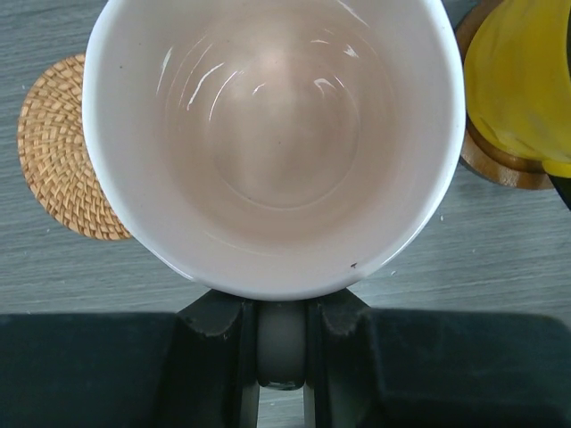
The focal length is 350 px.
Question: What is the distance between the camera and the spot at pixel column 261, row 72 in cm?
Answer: 14.0 cm

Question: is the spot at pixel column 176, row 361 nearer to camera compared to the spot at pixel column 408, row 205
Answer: yes

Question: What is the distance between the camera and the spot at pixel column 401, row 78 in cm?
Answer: 10.3 cm

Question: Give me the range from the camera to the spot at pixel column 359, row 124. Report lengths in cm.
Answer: 12.9 cm

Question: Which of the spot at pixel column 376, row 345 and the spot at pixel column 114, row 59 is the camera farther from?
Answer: the spot at pixel column 114, row 59

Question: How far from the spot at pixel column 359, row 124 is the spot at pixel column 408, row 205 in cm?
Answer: 4.2 cm

